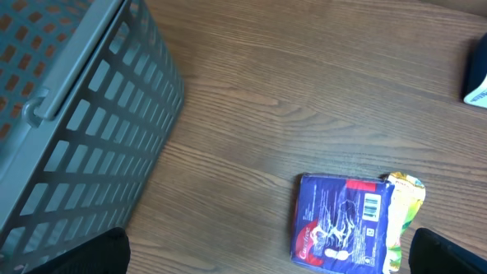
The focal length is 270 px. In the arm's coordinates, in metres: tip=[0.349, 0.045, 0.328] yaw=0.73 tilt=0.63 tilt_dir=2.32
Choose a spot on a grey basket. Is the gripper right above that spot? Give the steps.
Grey basket: pixel (83, 142)
Spot straight below the gripper: (266, 207)
Offset right in the picture: about -0.159 m
Offset up in the picture: about 0.062 m
Picture right, in the arm's axes = (cos(yaw), sin(yaw)) = (cos(0.73), sin(0.73)) = (0.745, 0.667)
Picture up, in the arm's axes = (-sin(yaw), cos(yaw)) = (-0.667, 0.745)
Move = offset right * picture right + offset up * picture up = -0.159 * (0.745, 0.667) + 0.062 * (-0.667, 0.745) = (-0.160, -0.060) m
Goal = tip + move = (0.349, 0.045) + (-0.160, -0.060) = (0.189, -0.015) m
Distance to move = sqrt((-0.160)^2 + (-0.060)^2) = 0.171 m
Lined up (within 0.02 m)? 0.171 >= 0.02, so no
